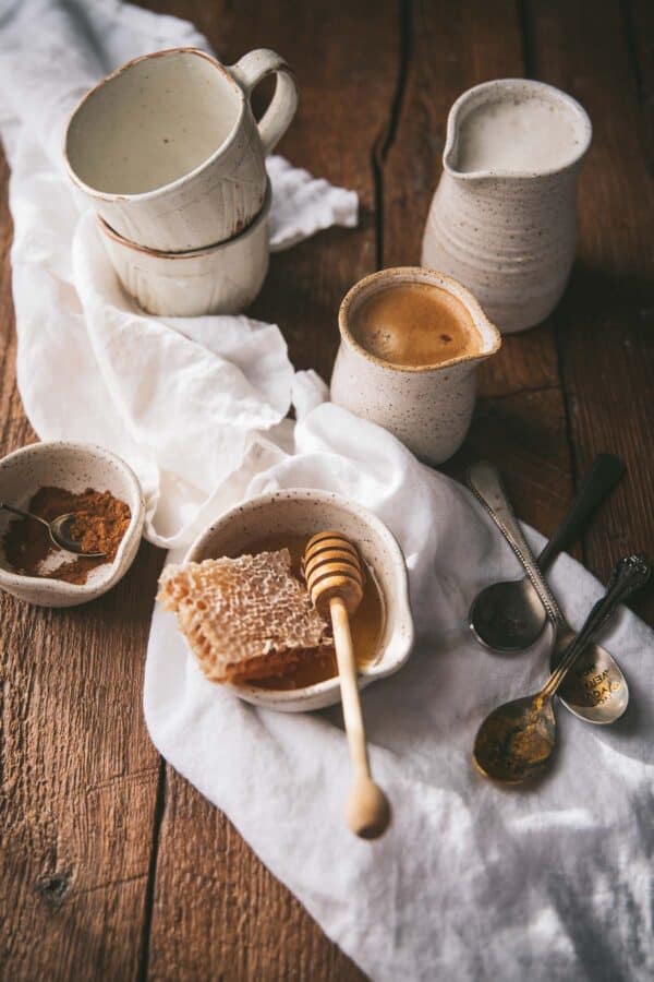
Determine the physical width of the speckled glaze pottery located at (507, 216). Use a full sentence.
Side to side, the width of the speckled glaze pottery located at (507, 216) is about 72 millimetres.
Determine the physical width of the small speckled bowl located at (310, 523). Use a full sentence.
Side to side, the width of the small speckled bowl located at (310, 523) is about 99 millimetres.
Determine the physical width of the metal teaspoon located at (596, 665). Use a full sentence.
Side to side, the width of the metal teaspoon located at (596, 665) is about 35 millimetres.
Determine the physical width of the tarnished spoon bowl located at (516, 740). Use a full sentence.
Side to side, the width of the tarnished spoon bowl located at (516, 740) is about 34 millimetres.
